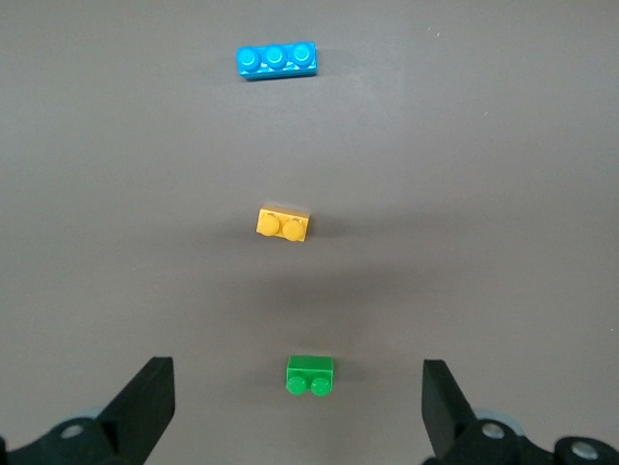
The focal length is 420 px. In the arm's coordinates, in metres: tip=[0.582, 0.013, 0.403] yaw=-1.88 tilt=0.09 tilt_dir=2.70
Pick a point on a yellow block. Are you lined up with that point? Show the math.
Yellow block: at (281, 223)
Spot straight below the gripper: (323, 200)
Error right in the picture ≈ -0.052 m
Error up in the picture ≈ -0.022 m
Picture right, in the arm's axes = (cos(yaw), sin(yaw)) = (cos(-1.88), sin(-1.88)) = (-0.304, -0.953)
Picture up, in the arm's axes = (-sin(yaw), cos(yaw)) = (0.953, -0.304)
Move = error right * picture right + error up * picture up = -0.052 * (-0.304, -0.953) + (-0.022) * (0.953, -0.304) = (-0.005, 0.056) m
Goal = tip + move = (0.582, 0.013) + (-0.005, 0.056) = (0.577, 0.069) m
Distance to move = sqrt((-0.005)^2 + 0.056^2) = 0.056 m
Lined up (within 0.02 m)? 0.056 >= 0.02, so no
